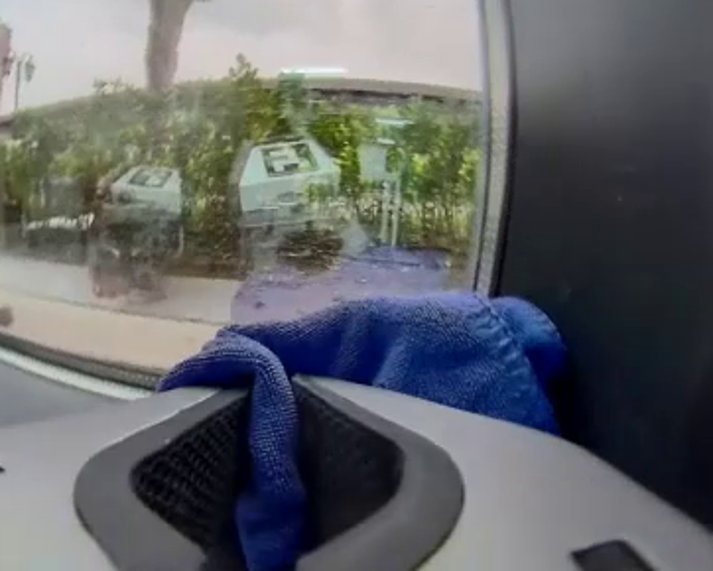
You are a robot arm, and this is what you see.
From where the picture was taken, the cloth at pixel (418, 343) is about 10.5 cm away.
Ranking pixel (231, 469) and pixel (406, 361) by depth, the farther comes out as pixel (406, 361).
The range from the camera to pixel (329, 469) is 8.6 cm.
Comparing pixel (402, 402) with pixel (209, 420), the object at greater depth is pixel (402, 402).
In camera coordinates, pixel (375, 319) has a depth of 10.7 cm.
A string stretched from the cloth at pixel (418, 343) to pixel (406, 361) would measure 0.8 cm.
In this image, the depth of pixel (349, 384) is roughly 10.3 cm.
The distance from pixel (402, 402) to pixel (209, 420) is 5.3 cm.
